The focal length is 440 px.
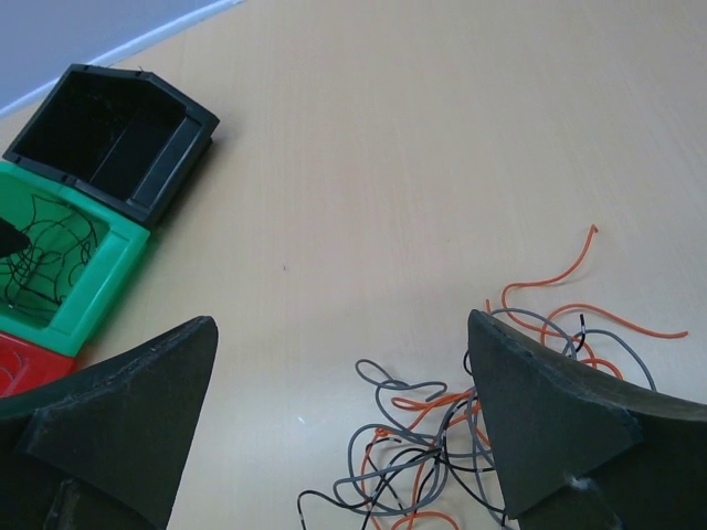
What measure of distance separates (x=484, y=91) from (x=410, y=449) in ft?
0.865

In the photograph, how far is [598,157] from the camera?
0.280 metres

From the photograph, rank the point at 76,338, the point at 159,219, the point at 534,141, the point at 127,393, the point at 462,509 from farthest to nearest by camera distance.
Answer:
the point at 159,219 → the point at 76,338 → the point at 534,141 → the point at 462,509 → the point at 127,393

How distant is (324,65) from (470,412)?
33.6cm

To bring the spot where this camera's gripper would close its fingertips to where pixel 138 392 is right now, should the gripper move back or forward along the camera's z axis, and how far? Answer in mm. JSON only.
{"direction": "back", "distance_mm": 53}

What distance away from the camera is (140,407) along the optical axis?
97 millimetres

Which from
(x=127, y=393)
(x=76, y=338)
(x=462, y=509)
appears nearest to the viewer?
(x=127, y=393)

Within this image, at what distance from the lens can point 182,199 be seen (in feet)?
1.364

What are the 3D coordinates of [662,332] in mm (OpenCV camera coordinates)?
(163, 35, 230)

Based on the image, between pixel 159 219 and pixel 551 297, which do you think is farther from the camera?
pixel 159 219

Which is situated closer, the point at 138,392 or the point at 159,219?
the point at 138,392

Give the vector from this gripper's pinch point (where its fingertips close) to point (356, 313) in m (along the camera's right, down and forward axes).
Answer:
(0.006, 0.012, 0.154)

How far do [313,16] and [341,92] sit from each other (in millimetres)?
125

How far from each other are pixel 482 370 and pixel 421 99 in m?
0.277

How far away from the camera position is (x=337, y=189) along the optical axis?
0.351 m

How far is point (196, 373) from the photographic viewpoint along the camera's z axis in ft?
0.427

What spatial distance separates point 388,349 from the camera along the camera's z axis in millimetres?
284

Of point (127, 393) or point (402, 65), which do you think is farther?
point (402, 65)

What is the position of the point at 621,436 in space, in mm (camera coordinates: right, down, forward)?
(39, 25, 63)

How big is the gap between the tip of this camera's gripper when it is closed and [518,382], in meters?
0.064

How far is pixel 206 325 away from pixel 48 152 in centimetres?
42.0

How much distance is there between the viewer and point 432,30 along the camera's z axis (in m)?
0.379

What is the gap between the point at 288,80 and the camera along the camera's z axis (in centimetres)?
42.6

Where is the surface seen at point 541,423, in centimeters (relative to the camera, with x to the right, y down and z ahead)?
(3.9, 3.2, 9.0)

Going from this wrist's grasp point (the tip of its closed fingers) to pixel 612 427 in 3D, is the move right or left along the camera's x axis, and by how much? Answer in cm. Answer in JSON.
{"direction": "right", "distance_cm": 4.4}

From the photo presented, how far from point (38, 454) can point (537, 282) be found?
255 millimetres

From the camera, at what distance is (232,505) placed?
283 mm
